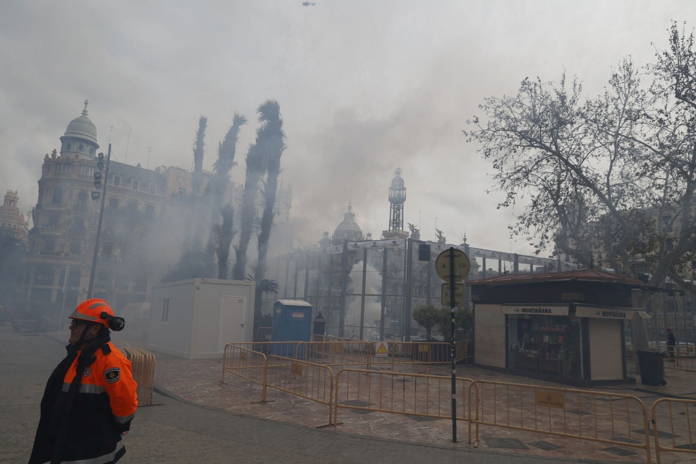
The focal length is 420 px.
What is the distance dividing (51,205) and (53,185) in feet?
8.09

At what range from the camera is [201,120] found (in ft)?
150

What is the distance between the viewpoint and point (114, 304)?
4822 centimetres

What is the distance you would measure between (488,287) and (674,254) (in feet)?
25.2

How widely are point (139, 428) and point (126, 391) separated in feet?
15.6

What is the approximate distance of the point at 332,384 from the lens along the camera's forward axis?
7.64 meters

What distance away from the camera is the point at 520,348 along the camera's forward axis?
15.0 meters

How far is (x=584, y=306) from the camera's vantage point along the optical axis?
13.3 m

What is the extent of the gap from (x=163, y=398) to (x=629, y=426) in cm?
864

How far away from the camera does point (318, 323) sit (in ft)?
69.9

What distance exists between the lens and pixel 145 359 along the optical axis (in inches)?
331

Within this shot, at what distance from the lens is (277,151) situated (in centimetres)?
3488

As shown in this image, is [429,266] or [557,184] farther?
[429,266]

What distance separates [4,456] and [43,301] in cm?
4962

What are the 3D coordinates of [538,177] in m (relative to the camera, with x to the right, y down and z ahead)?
(8.77, -2.50, 19.45)

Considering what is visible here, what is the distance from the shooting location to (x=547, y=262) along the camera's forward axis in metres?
30.6

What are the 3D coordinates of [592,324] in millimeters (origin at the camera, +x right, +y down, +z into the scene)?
(7786, 2952, 13469)

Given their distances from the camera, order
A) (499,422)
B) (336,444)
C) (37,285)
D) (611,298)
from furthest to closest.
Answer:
(37,285)
(611,298)
(499,422)
(336,444)

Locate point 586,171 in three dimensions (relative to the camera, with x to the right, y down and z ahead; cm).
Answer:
(1067, -270, 1892)

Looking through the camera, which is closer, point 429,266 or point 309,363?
point 309,363

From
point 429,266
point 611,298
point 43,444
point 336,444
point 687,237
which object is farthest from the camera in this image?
point 429,266

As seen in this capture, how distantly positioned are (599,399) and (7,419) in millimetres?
12643
